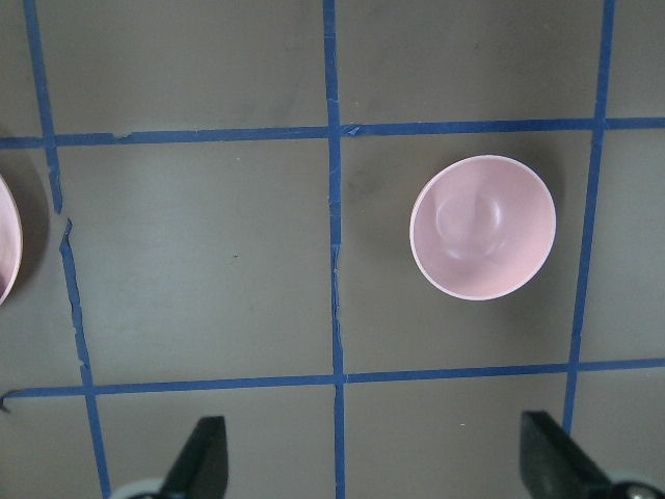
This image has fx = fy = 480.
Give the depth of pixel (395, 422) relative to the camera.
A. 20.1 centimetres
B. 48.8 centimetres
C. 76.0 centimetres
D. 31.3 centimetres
B
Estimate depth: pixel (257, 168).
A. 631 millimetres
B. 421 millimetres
B
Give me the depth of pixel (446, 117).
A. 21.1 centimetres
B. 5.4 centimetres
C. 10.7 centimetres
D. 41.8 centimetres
D
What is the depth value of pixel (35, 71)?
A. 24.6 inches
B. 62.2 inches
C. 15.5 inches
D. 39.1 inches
C
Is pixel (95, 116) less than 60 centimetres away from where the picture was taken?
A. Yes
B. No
A
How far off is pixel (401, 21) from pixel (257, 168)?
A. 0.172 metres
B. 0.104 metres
A
